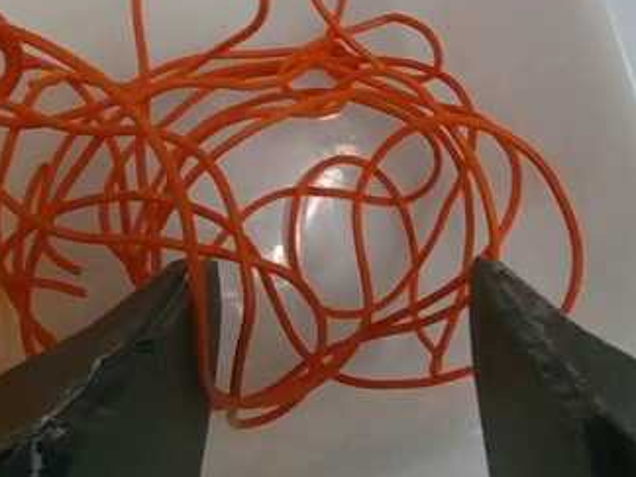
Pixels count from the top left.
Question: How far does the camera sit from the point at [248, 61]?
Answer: It's roughly 19.1 cm from the lens.

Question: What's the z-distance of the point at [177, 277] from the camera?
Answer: About 13.0 cm.

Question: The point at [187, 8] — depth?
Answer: The camera is 19.1 cm from the point at [187, 8].

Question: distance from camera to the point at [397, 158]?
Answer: Roughly 20.0 cm.

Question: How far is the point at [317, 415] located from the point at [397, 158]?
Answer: Around 6.2 cm.

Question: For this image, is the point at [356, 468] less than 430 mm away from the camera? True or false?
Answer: true

